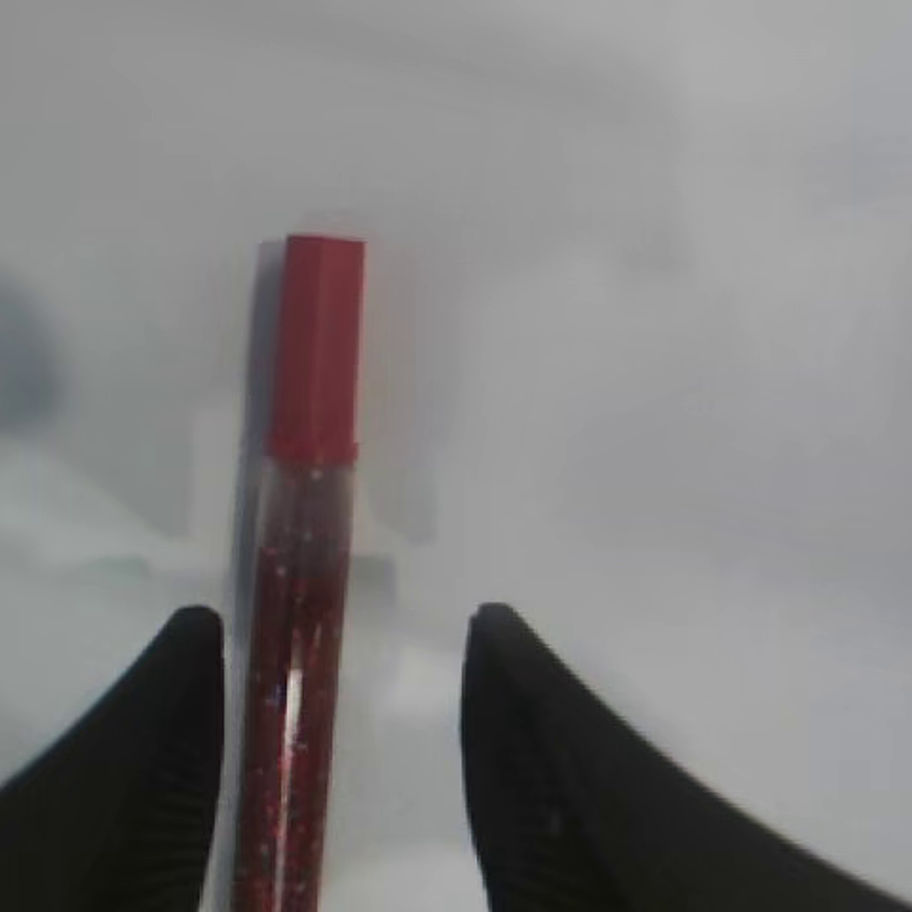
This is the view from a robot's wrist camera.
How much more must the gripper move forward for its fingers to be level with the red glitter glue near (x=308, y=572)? 2.1 cm
